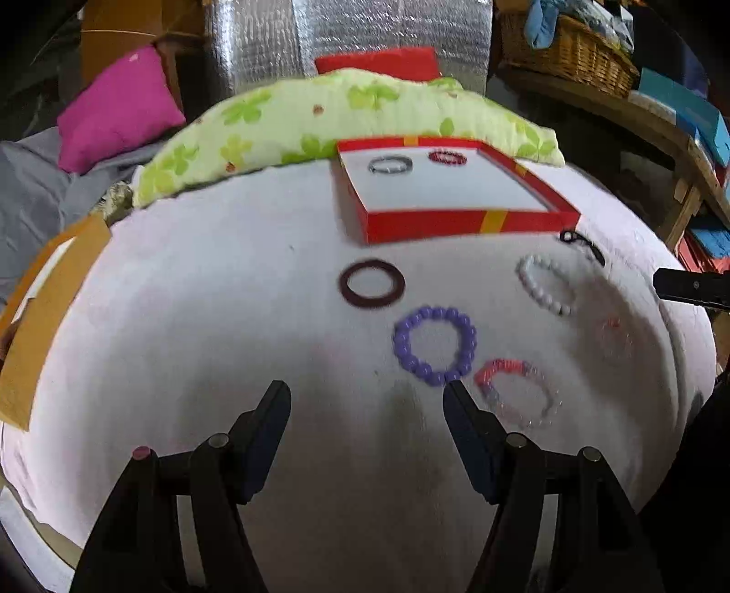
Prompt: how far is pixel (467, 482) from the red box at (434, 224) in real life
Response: 20.4 centimeters.

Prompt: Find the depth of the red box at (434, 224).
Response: 23.6 centimeters.

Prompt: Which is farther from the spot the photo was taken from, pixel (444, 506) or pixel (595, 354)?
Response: Pixel (595, 354).

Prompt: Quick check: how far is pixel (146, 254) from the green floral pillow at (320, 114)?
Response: 33.8 centimeters.

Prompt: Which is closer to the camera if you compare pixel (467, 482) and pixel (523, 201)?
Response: Pixel (467, 482).

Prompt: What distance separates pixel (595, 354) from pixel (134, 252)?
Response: 51.1 centimeters.

